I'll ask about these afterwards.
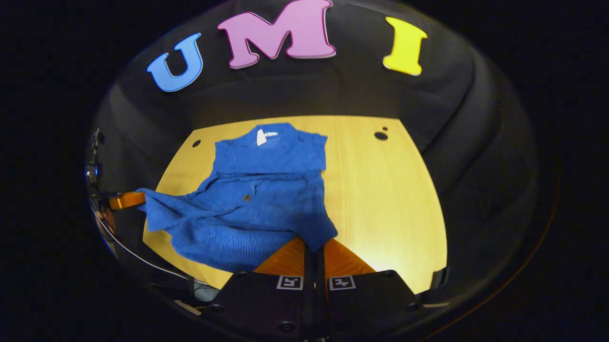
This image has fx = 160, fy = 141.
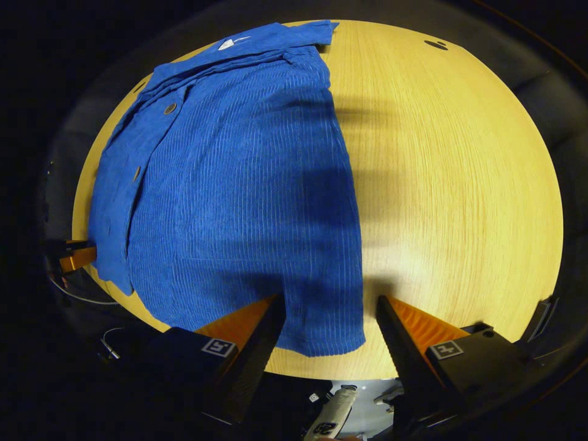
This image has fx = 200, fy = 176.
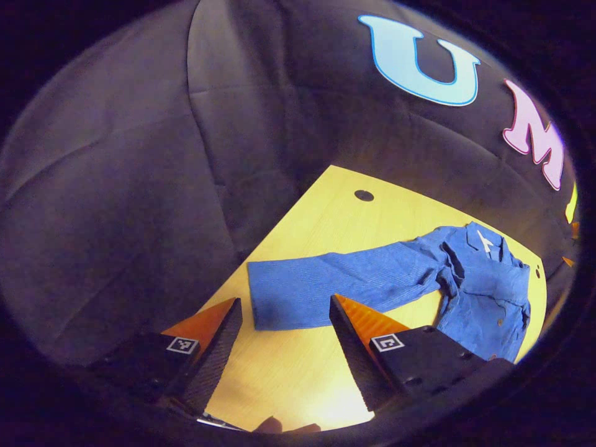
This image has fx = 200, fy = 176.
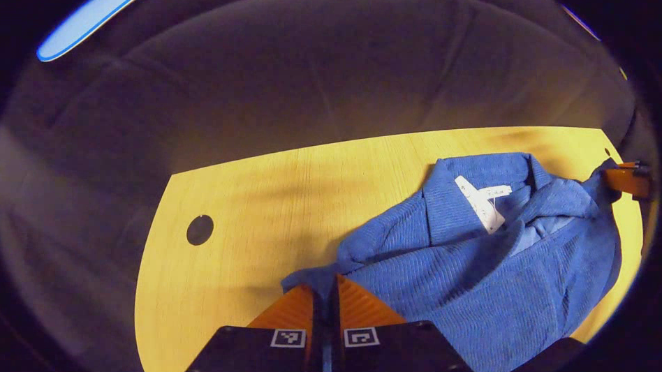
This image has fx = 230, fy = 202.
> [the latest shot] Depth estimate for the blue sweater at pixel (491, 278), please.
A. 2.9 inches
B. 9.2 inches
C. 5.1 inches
C. 5.1 inches
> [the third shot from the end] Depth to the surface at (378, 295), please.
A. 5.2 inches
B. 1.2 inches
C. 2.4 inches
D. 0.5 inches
A. 5.2 inches
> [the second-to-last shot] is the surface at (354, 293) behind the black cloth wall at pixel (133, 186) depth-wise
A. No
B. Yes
A. No
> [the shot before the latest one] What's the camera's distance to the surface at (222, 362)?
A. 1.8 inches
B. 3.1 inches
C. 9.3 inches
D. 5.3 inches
B. 3.1 inches
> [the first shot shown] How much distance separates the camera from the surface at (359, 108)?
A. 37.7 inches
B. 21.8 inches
B. 21.8 inches
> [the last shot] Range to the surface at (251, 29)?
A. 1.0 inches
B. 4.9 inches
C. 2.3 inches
B. 4.9 inches
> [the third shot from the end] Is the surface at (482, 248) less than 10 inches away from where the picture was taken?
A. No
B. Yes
B. Yes
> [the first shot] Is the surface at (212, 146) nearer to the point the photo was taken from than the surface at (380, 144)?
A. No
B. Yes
A. No
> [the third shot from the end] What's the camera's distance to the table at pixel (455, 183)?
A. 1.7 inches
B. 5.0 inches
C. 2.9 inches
B. 5.0 inches
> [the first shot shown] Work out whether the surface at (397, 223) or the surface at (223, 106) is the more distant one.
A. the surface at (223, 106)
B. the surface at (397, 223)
A. the surface at (223, 106)
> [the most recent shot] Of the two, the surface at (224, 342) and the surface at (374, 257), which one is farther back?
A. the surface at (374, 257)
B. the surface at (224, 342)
A. the surface at (374, 257)
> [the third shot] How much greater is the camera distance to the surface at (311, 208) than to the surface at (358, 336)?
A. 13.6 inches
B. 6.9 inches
A. 13.6 inches
